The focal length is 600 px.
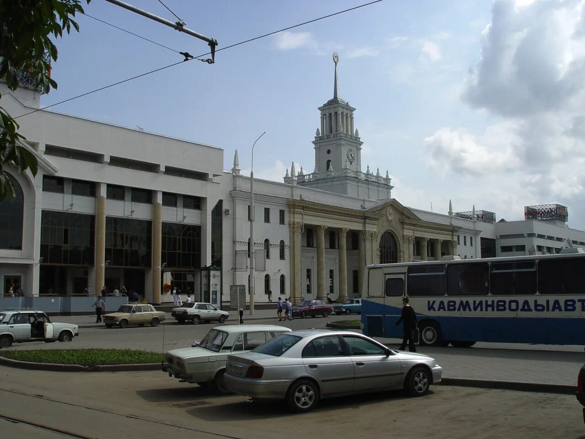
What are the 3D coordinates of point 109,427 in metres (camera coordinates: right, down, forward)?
(-2.76, 3.14, 9.04)

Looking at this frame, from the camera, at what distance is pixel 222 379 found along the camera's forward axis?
1201 cm

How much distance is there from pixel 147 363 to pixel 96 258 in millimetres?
30440

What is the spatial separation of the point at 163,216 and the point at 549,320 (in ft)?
119

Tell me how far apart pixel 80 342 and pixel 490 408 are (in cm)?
1803

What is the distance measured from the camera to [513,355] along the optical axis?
1817 centimetres

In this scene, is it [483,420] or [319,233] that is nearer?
[483,420]

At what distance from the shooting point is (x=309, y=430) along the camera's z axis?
8867 mm

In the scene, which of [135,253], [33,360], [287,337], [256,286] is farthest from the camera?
[256,286]

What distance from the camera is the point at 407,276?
73.5 feet

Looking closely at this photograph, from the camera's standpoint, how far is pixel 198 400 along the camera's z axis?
11797mm

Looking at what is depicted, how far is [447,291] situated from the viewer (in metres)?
21.2

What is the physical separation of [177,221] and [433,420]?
43.1m

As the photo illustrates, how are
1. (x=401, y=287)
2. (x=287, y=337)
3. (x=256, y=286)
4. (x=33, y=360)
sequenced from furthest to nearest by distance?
(x=256, y=286) > (x=401, y=287) > (x=33, y=360) > (x=287, y=337)

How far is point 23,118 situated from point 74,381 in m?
31.2

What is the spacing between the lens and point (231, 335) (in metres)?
12.5

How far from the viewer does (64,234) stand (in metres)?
43.2

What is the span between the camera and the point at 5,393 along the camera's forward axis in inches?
480

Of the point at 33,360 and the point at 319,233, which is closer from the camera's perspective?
the point at 33,360

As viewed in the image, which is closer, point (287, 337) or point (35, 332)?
point (287, 337)

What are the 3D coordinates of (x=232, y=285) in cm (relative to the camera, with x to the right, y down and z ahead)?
(-386, 428, 3878)

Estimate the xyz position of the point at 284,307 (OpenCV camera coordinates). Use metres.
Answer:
(-0.52, 6.06, 41.47)

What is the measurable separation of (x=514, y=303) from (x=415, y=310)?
12.4ft
